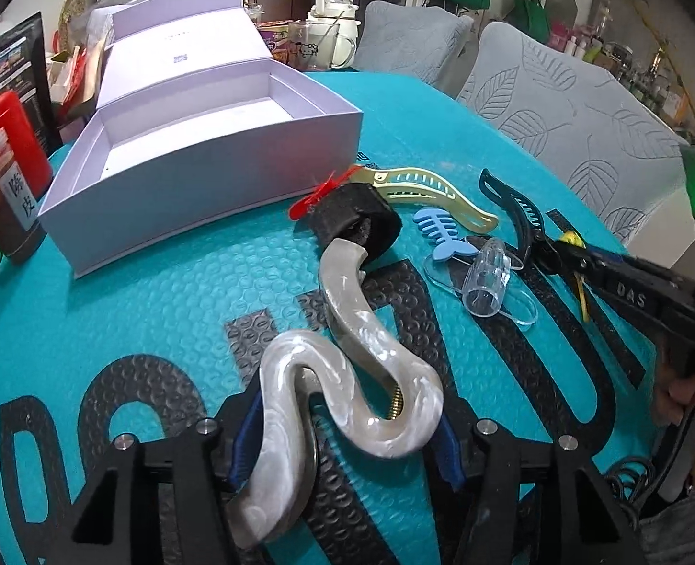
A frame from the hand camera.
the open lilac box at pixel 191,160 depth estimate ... 5.5 inches
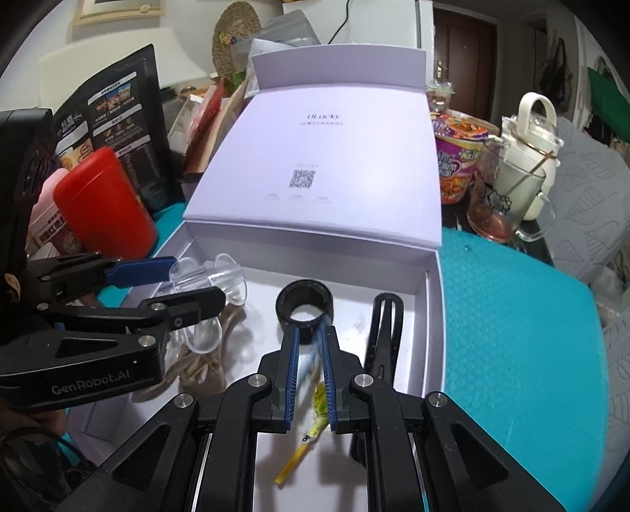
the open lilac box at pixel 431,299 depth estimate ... 5.7 inches
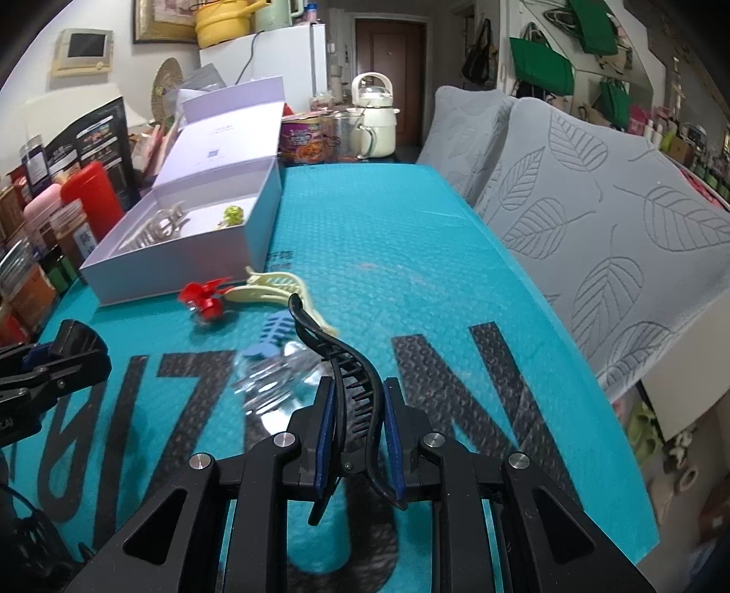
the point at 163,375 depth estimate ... 6.9 inches
